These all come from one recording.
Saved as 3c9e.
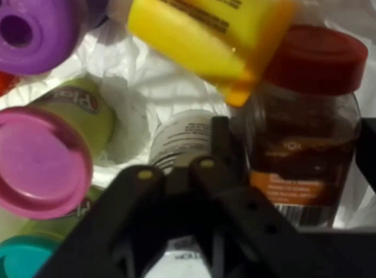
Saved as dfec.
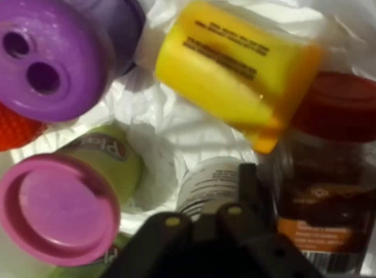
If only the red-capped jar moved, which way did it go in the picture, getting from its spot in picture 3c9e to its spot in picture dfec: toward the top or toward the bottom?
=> toward the bottom
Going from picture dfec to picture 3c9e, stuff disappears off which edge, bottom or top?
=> top
